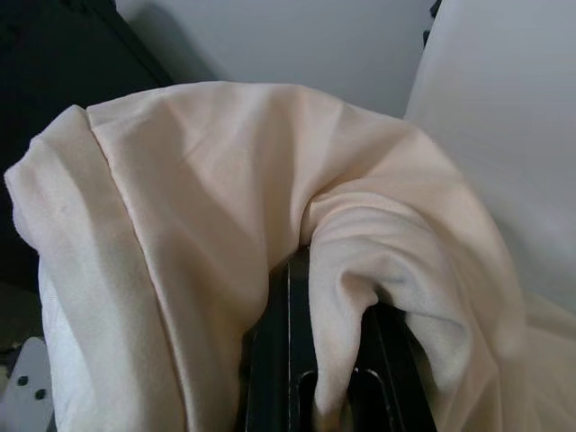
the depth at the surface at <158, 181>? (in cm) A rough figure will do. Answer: About 8 cm.
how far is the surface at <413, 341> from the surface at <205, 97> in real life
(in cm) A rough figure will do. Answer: About 9 cm.
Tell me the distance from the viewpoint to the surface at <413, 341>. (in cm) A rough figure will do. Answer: About 7 cm.
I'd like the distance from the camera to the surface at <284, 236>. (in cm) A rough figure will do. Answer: About 10 cm.
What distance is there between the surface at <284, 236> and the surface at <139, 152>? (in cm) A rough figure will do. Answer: About 4 cm.
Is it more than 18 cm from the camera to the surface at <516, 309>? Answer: No.
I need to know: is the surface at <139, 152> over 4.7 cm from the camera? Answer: Yes.
